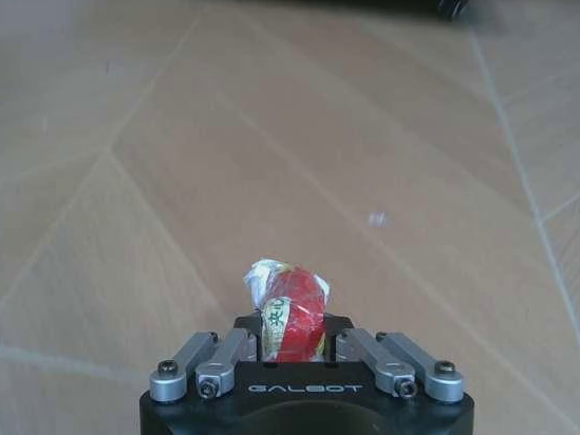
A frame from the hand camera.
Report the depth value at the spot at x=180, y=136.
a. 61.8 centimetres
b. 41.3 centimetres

b

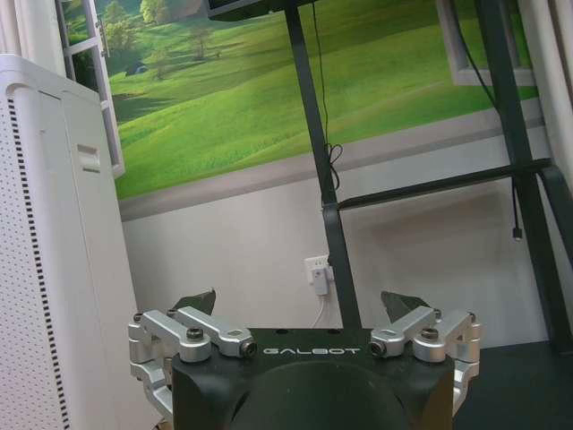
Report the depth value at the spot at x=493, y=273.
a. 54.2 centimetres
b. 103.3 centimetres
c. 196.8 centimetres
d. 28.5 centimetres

b

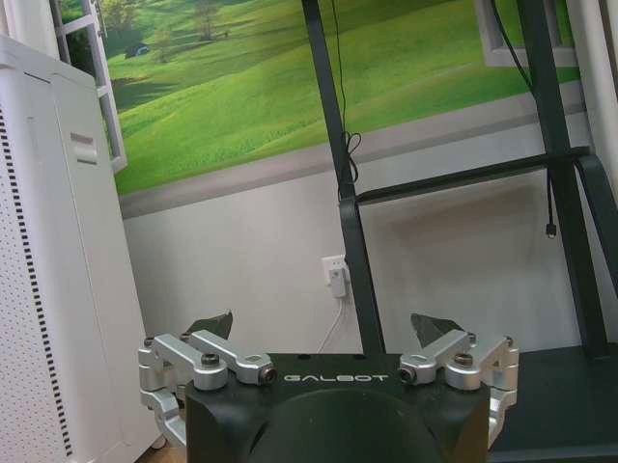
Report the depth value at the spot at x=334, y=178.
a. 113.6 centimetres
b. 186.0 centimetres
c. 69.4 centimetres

a

